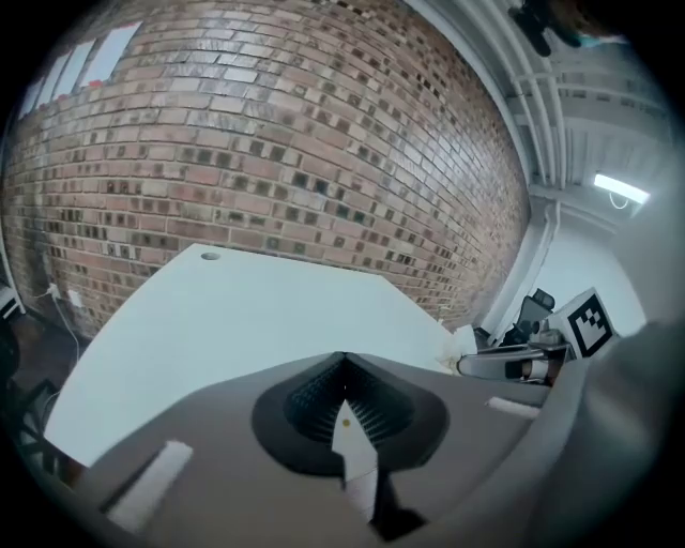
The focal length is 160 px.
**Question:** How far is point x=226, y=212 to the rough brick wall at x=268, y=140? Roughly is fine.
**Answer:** approximately 11 inches

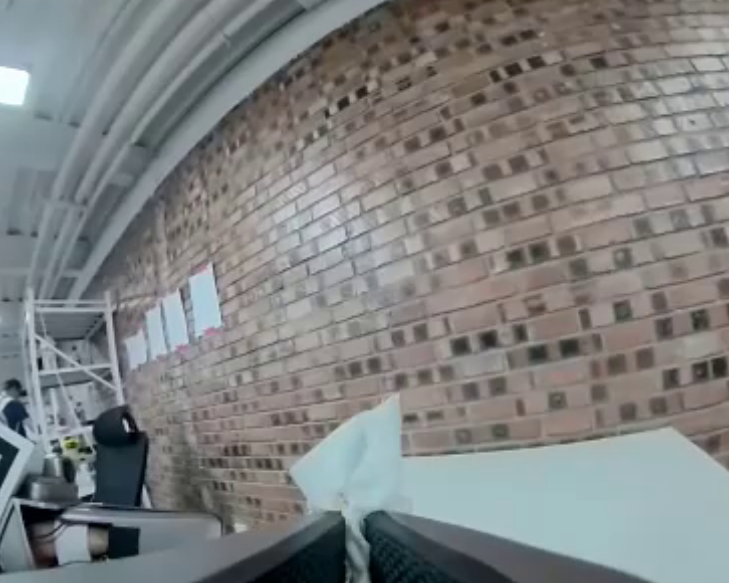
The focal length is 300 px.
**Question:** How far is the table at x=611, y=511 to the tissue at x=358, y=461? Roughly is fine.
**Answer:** approximately 19 inches

